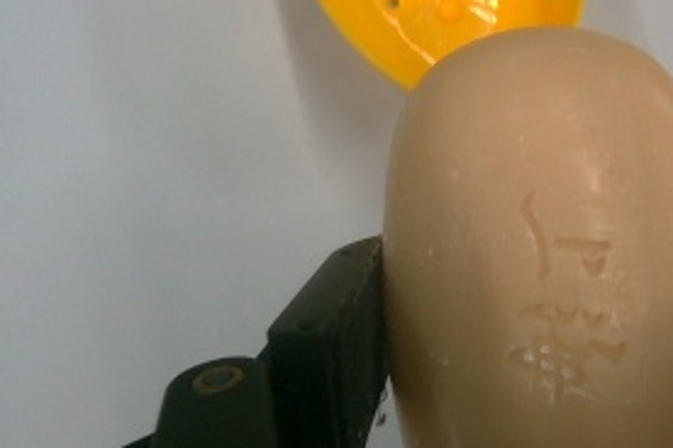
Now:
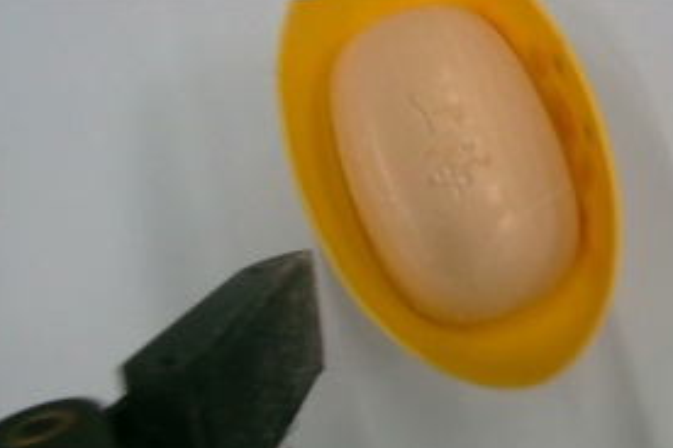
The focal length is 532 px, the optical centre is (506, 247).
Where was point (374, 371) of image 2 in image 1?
[342, 145]
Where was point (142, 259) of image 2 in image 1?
[93, 35]
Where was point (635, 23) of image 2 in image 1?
out of view
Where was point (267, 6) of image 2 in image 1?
out of view
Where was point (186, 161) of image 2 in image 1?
out of view
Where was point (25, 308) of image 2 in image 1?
out of view
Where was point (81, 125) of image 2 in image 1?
out of view
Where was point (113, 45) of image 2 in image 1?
out of view
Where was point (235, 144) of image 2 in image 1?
out of view
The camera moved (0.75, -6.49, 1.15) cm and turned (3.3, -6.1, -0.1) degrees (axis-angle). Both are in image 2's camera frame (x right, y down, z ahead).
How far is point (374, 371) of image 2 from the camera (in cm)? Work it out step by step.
Match in image 1: (342, 145)
Lens distortion: small
Corrected for the turn = (342, 145) rotated by (-3.3, 6.1, 0.1) degrees = (404, 178)
Parallax in y = 178 - 371 = -193 px
Pixels from centre = 178 - 247 = -69 px
Depth = (focal length * move down - pixels from centre * move ahead) / parallax = (532 * (-6.49) - (-69) * 1.15) / (-193) = (-3452.68 - (-79.35)) / (-193) = -3373.33 / (-193) = 17.5 cm
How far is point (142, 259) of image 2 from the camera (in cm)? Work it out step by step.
Match in image 1: (93, 35)
Lens distortion: small
Corrected for the turn = (93, 35) rotated by (-3.3, 6.1, 0.1) degrees = (184, 83)
Parallax in y = 83 - 259 = -176 px
Pixels from centre = 83 - 247 = -164 px
Depth = (focal length * move down - pixels from centre * move ahead) / parallax = (532 * (-6.49) - (-164) * 1.15) / (-176) = (-3452.68 - (-188.6)) / (-176) = -3264.08 / (-176) = 18.5 cm
